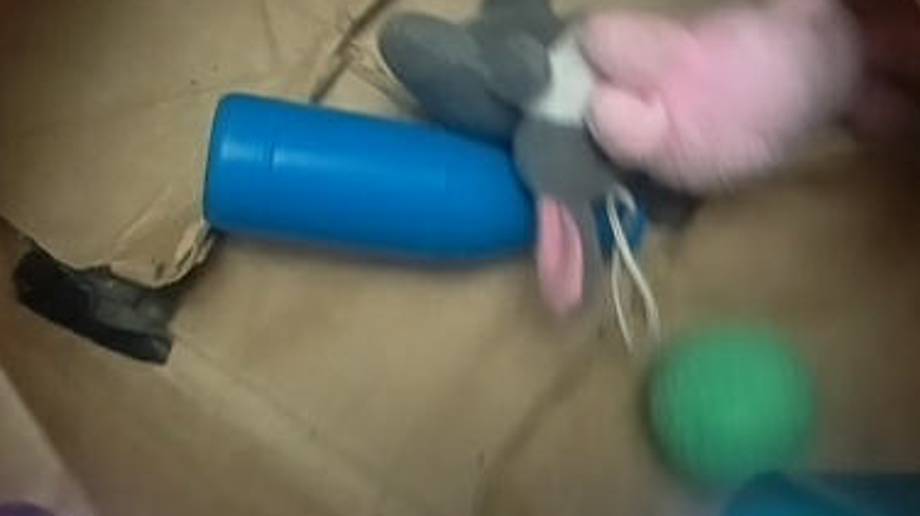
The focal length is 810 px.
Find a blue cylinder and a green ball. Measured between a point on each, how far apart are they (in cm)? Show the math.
Blue cylinder: pixel (358, 182), depth ≈ 20.8 cm
Green ball: pixel (730, 402), depth ≈ 22.7 cm
Difference in the image plane ≈ 12.2 cm
Depth difference = 22.7 − 20.8 = 1.9 cm
Distance = √(difference in the image plane² + depth difference²) = √(12.2² + 1.9²) = 12.3 cm
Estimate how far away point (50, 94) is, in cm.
25.2
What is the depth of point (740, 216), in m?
0.231
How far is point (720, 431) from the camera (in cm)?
22.8
